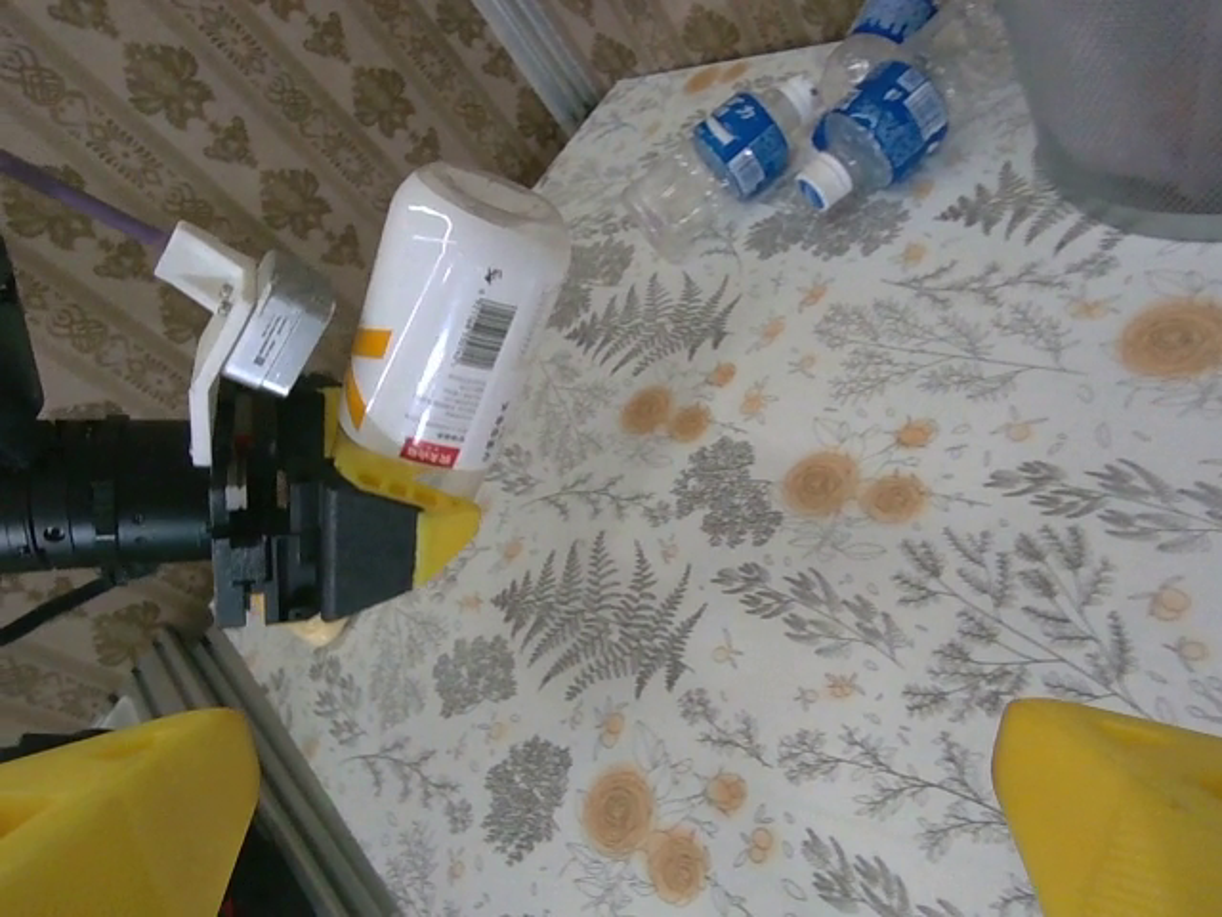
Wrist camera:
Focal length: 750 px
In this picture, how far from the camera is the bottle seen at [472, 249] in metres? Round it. 0.25
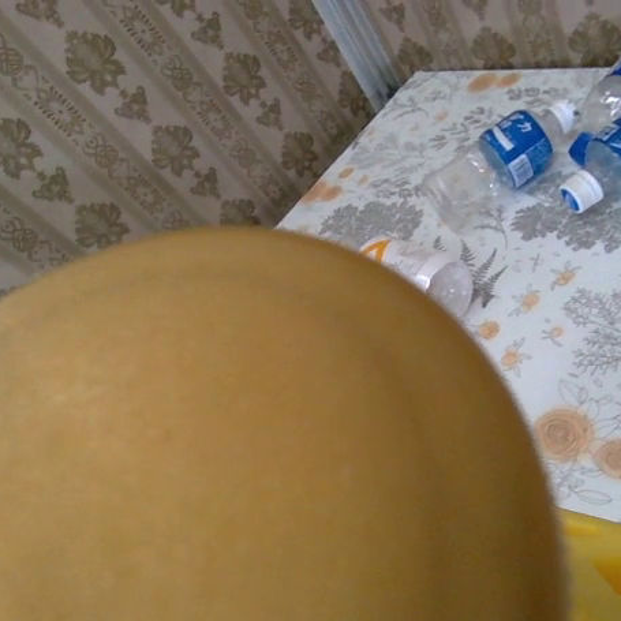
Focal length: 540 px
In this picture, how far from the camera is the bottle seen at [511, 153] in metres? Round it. 0.50
